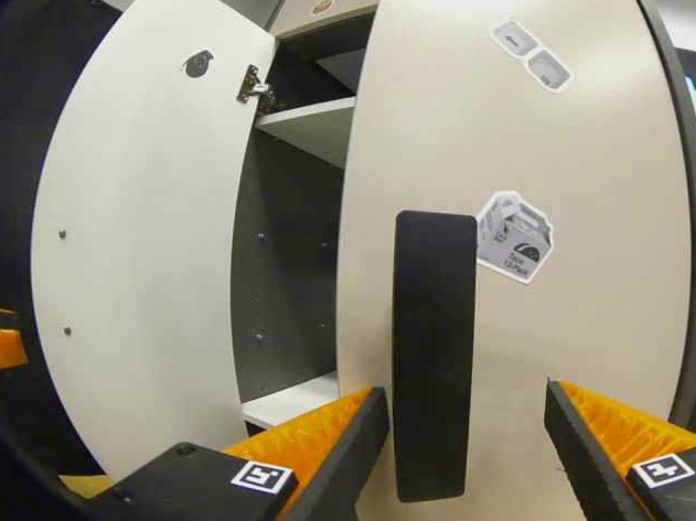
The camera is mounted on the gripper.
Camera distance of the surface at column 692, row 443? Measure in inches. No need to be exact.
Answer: 2
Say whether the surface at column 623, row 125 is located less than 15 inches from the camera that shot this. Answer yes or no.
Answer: Yes.
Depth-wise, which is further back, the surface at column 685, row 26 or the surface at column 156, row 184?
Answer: surface at column 685, row 26
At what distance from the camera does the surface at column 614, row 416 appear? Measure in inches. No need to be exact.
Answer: 3
